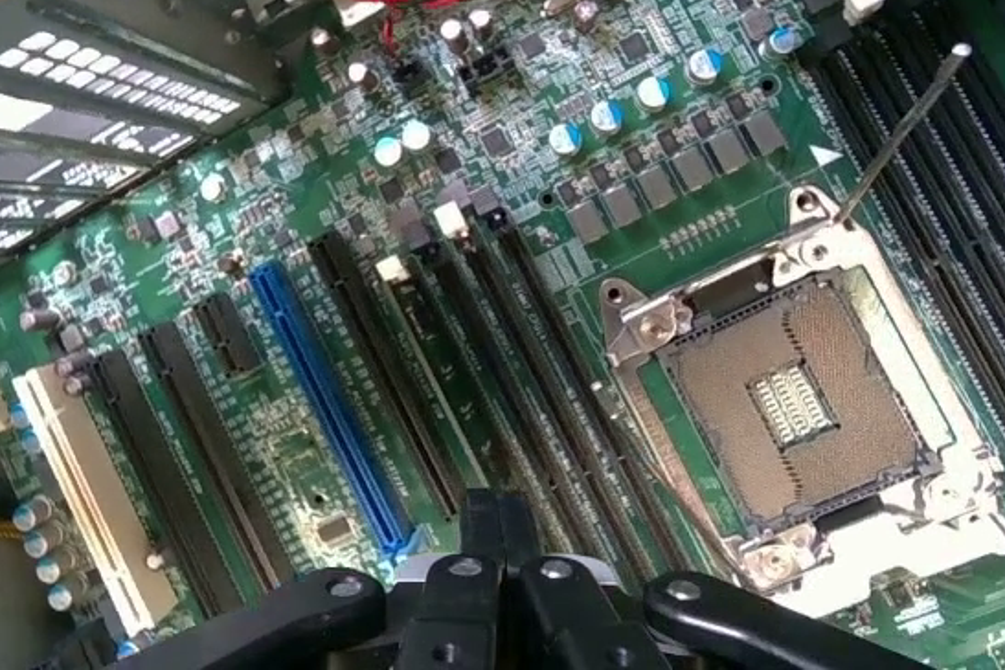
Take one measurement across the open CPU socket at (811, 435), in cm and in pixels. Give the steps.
Real size ~ 9.1 cm
Edge pixels: (731, 264), (881, 581)
Apparent size = sqrt((881 - 731)**2 + (581 - 264)**2) = 351 px
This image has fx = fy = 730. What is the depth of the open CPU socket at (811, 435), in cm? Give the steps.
Distance from the camera = focal length * real size / apparent size = 730 * 9.1 / 351 = 18.9 cm
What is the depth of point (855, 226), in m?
0.189
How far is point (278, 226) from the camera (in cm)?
22.1
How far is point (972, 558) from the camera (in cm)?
17.6
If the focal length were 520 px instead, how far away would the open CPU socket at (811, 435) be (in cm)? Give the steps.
Distance from the camera = focal length * real size / apparent size = 520 * 9.1 / 351 = 13.5 cm
